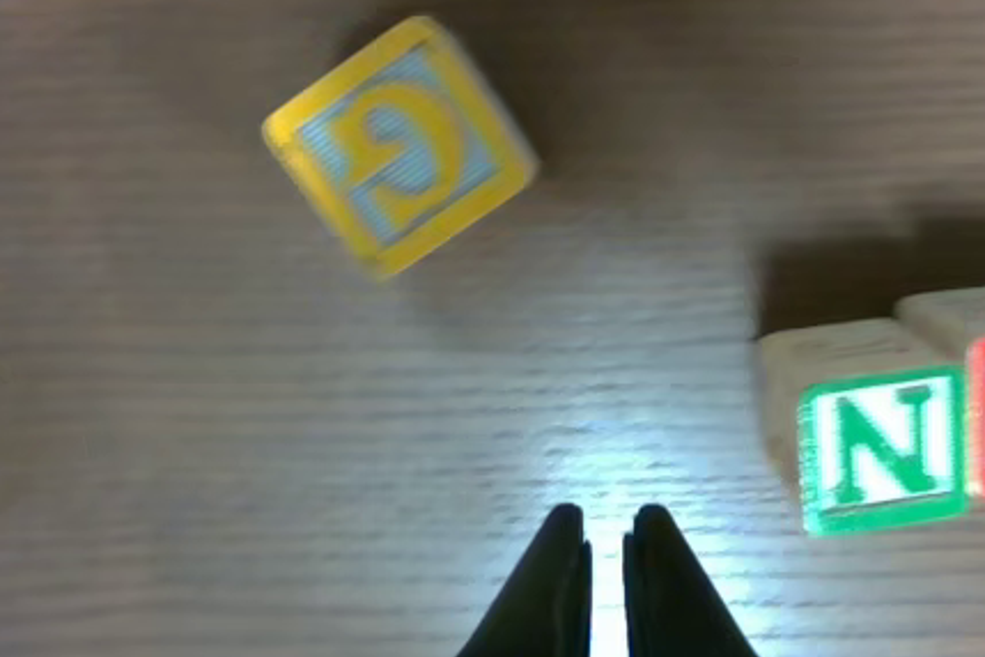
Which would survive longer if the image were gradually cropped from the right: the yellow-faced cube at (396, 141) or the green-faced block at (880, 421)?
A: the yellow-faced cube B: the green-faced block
A
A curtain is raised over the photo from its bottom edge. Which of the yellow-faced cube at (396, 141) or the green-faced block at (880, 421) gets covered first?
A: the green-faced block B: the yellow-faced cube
A
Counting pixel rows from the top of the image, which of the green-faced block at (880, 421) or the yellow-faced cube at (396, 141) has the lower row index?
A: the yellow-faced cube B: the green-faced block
A
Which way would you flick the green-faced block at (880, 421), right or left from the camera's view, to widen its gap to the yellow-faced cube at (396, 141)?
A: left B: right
B
